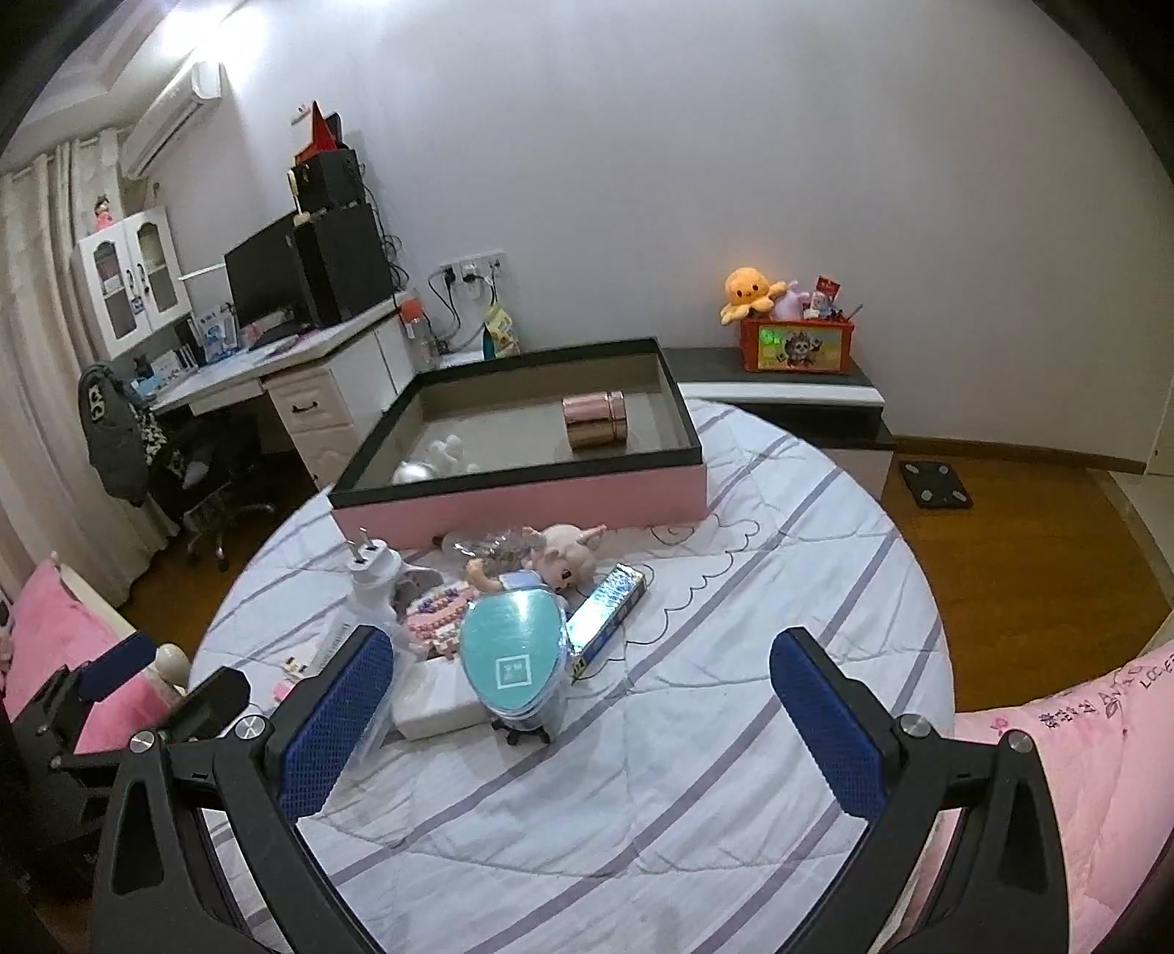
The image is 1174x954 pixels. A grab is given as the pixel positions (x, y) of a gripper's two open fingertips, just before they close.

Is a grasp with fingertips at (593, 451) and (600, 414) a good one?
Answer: Yes

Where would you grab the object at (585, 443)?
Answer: [[561, 431], [637, 425]]

